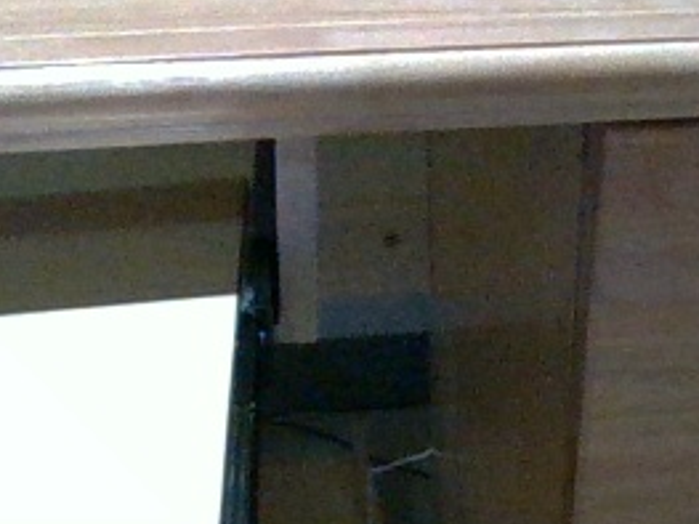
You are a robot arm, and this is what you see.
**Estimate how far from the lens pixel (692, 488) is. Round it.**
43 centimetres.

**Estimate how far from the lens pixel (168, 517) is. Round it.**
25 centimetres.

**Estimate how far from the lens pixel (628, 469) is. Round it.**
42 centimetres.

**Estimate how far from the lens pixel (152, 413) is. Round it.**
29 centimetres.

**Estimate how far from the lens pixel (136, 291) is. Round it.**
36 centimetres.

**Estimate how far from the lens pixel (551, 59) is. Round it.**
35 centimetres.

